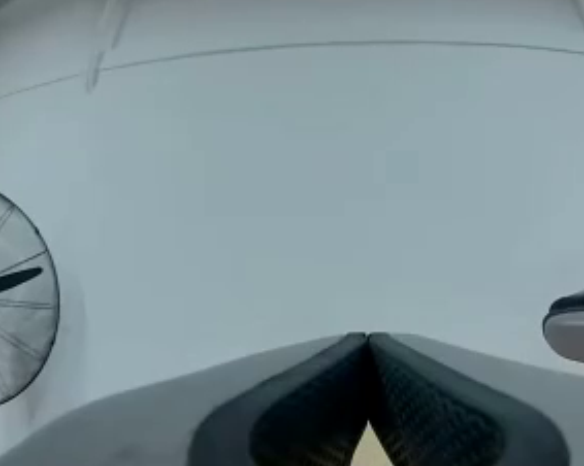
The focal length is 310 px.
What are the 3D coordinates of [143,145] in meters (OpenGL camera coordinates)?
(-0.600, 0.330, -1.190)

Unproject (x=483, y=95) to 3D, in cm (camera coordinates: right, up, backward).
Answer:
(74.5, 53.3, -99.2)

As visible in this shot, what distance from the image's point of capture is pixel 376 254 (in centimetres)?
96.7

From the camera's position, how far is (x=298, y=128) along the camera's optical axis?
109.2 centimetres

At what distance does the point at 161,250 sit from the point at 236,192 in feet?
1.079

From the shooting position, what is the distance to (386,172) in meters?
1.006

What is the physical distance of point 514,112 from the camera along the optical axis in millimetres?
958

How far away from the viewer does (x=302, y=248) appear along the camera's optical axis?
1.011m

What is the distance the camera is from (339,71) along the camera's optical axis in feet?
3.656

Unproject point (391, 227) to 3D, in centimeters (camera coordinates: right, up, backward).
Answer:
(31.7, 1.2, -97.3)

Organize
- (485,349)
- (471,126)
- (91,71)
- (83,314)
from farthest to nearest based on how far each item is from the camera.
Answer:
(91,71) > (83,314) > (471,126) > (485,349)

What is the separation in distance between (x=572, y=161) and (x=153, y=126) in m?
1.686

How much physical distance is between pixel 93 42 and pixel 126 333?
142.8cm

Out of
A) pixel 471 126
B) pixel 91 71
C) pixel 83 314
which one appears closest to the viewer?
pixel 471 126

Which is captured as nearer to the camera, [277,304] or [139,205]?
[277,304]

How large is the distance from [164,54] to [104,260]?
3.028 feet

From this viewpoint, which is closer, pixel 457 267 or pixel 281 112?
pixel 457 267

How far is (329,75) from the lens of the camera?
3.662ft

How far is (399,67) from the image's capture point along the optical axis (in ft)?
3.526

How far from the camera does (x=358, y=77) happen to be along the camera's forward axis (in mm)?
1096

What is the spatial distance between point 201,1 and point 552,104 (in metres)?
1.748

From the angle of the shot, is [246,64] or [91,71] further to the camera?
[91,71]

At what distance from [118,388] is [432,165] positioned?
1.346m
